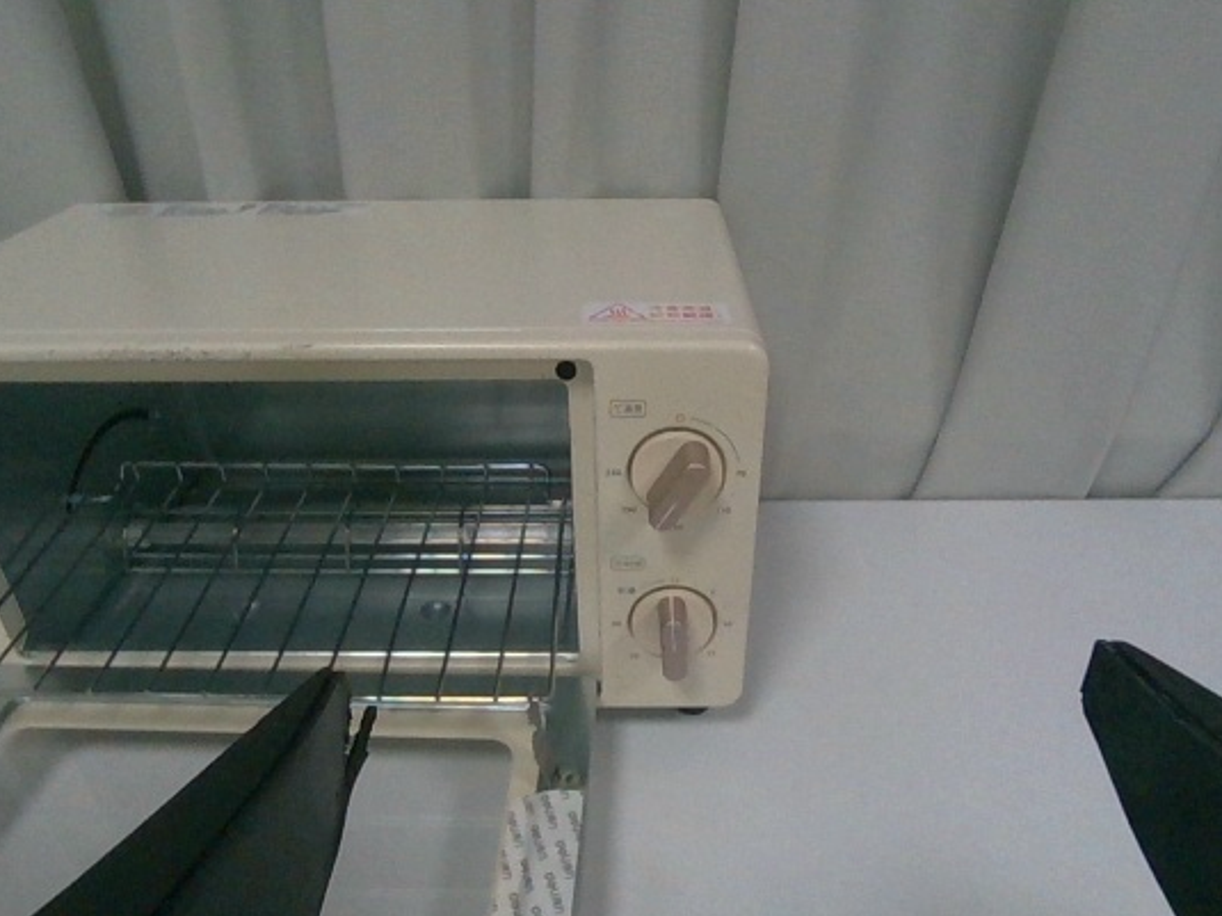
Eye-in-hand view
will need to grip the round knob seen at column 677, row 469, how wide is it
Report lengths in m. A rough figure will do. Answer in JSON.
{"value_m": 0.03}
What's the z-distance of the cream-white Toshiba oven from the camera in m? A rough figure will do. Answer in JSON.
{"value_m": 0.53}
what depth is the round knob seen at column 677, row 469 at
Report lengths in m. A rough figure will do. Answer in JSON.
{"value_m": 0.34}
